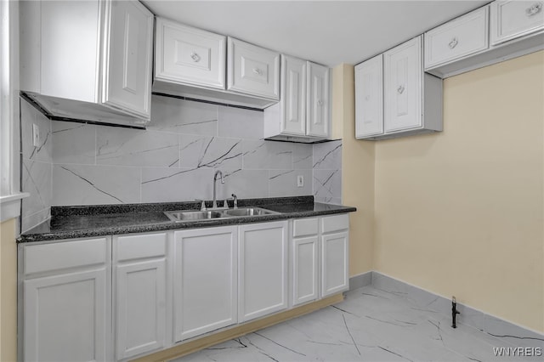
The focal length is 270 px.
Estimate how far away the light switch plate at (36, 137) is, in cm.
146.9
